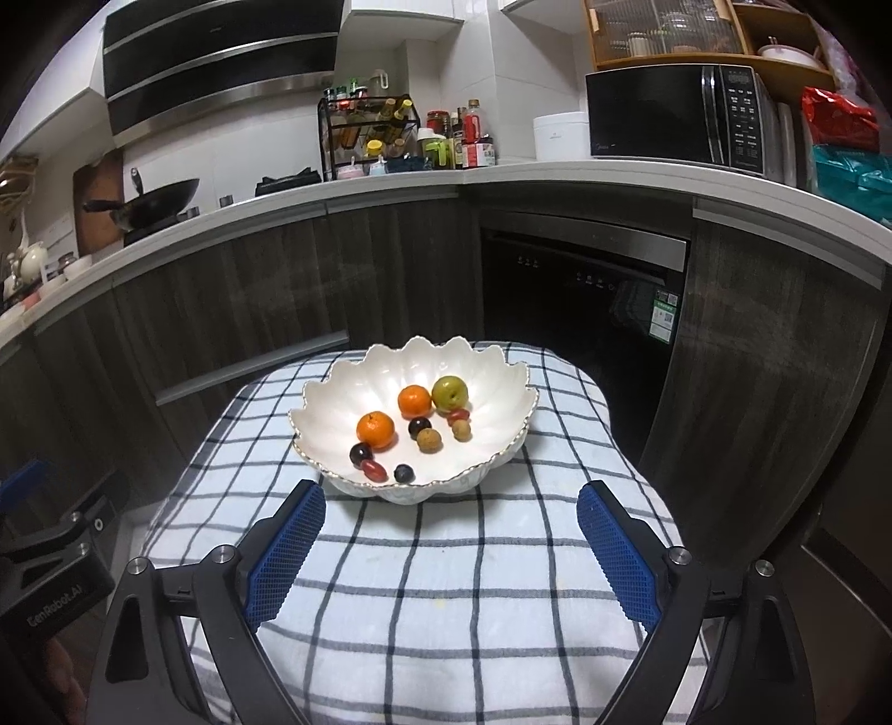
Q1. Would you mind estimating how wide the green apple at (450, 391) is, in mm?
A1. 45 mm

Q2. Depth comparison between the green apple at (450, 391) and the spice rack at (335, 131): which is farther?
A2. the spice rack

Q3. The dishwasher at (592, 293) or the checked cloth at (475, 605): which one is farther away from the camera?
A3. the dishwasher

